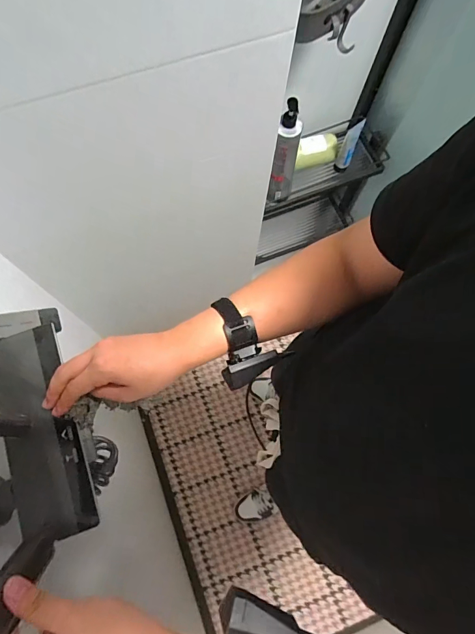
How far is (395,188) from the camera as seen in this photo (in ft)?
1.177

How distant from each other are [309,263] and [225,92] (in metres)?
0.354

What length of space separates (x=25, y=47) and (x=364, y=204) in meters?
1.030

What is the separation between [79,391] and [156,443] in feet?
3.592

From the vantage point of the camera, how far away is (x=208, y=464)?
1.389m

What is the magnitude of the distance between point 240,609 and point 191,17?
0.632m

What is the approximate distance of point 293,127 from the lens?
80.4cm

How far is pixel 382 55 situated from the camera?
0.925 metres

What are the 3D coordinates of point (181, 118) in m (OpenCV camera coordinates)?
(-0.095, -0.332, 0.624)

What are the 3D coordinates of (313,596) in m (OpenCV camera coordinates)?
(0.261, 0.963, 1.244)

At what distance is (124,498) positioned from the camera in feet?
4.177

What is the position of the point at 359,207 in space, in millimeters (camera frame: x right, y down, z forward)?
(409, -364, 1272)

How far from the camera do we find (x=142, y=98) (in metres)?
0.571

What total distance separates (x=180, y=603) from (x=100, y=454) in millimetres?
921

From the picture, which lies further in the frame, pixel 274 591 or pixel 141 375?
pixel 274 591

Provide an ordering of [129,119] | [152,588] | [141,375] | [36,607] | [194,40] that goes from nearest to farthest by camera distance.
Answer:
[36,607]
[141,375]
[194,40]
[129,119]
[152,588]

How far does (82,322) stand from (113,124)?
0.675 meters

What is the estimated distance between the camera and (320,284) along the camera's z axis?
1.391ft

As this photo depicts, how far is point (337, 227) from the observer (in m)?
1.343

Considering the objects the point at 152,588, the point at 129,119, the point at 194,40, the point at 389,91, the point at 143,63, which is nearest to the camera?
the point at 194,40

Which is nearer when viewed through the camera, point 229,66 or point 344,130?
point 229,66

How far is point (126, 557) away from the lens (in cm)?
113.6

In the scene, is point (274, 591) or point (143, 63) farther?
point (274, 591)
